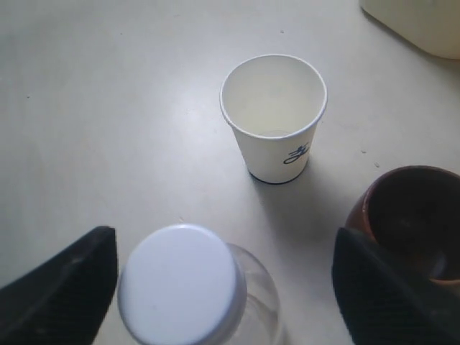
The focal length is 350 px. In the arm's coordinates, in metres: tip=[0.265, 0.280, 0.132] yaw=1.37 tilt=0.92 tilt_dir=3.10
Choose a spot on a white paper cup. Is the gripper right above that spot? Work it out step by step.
White paper cup: pixel (274, 96)
Going straight down, the gripper lands at: (227, 251)
Offset right in the picture ≈ 0.018 m
Offset up in the picture ≈ 0.158 m
Picture right, in the arm's axes = (cos(yaw), sin(yaw)) = (cos(1.37), sin(1.37)) = (0.199, 0.980)
Picture up, in the arm's axes = (-sin(yaw), cos(yaw)) = (-0.980, 0.199)
Move = offset right × picture right + offset up × picture up = 0.018 × (0.199, 0.980) + 0.158 × (-0.980, 0.199) = (-0.151, 0.049) m
Target = tip + move = (0.265, 0.280) + (-0.151, 0.049) = (0.114, 0.329) m
Length of the move = √((-0.151)² + 0.049²) = 0.159 m
Lined up (within 0.02 m)? 0.159 ≥ 0.02, so no
